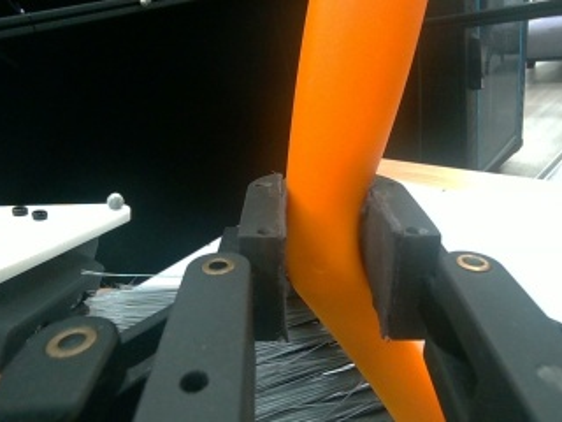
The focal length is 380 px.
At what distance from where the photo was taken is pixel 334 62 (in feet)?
0.262

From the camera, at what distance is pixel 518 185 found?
475 mm

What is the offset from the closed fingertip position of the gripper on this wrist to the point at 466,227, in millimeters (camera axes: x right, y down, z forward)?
(190, 12, 298)

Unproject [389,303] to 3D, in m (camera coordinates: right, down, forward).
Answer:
(0.023, 0.020, 0.080)

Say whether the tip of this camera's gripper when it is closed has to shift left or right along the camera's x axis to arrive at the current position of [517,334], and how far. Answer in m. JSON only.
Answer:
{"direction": "right", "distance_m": 0.021}

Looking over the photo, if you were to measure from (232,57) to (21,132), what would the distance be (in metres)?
0.574

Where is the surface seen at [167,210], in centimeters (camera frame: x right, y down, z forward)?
(-32.7, -0.2, 111.8)

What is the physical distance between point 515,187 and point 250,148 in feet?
2.797

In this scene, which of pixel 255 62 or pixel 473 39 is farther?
pixel 473 39

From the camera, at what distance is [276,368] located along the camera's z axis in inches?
12.04

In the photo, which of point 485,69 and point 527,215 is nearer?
point 527,215

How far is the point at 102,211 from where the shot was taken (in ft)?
0.449

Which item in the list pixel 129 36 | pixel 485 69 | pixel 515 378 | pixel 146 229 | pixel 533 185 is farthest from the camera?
pixel 485 69

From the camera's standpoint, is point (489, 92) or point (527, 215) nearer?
point (527, 215)

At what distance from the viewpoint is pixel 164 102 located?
1.051m

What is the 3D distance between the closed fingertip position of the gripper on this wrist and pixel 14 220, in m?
0.101

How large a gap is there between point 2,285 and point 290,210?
9.2cm

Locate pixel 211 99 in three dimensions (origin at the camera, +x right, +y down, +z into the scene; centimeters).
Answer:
(-19.9, -32.3, 111.1)

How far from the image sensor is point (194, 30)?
3.432 feet

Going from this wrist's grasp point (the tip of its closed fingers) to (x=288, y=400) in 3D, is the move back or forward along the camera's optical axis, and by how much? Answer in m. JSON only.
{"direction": "forward", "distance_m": 0.166}

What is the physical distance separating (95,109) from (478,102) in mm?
1350

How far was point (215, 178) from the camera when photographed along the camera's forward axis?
117.0 cm

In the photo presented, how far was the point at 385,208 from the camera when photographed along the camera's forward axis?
0.276 ft

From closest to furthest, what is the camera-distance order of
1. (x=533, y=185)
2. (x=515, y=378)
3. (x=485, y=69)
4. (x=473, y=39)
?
1. (x=515, y=378)
2. (x=533, y=185)
3. (x=473, y=39)
4. (x=485, y=69)

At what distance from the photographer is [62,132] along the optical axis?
3.147 feet

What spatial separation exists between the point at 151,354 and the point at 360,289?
0.053 metres

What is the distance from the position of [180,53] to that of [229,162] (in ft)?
1.090
